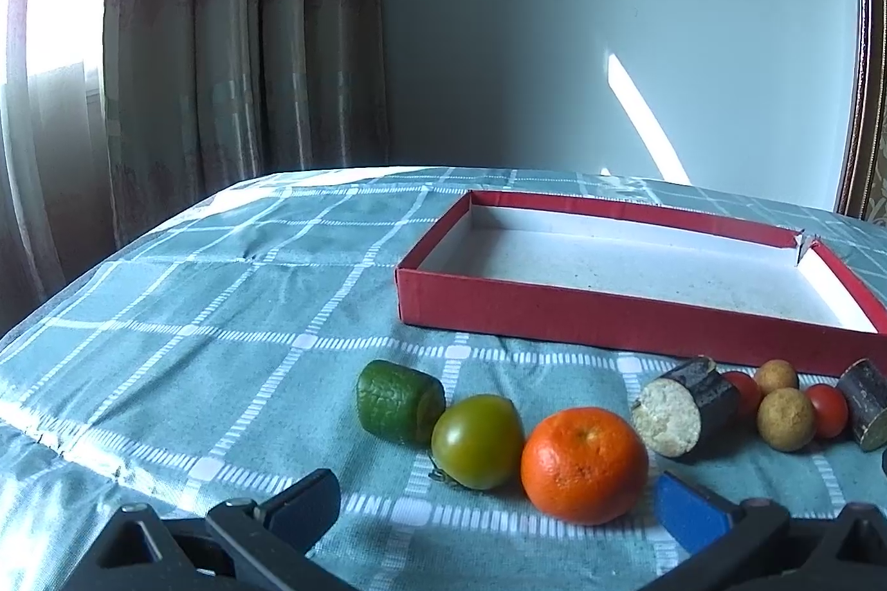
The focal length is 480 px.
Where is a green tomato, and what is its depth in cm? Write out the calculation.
Pixel: (478, 438)
Opposite edges: (467, 487), (487, 394)
Apparent span = sqrt((487 - 467)^2 + (487 - 394)^2) = 95 px
True span: about 3.4 cm
Distance from the camera = focal length * true span / apparent span = 480 * 3.4 / 95 = 17.2 cm
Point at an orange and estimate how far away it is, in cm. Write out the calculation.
Pixel: (585, 462)
Opposite edges: (520, 466), (647, 466)
Apparent span = 647 - 520 = 127 px
True span: about 4.3 cm
Distance from the camera = focal length * true span / apparent span = 480 * 4.3 / 127 = 16.3 cm
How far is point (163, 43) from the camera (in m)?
0.57
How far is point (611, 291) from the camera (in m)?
0.31
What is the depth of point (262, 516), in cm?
9.0
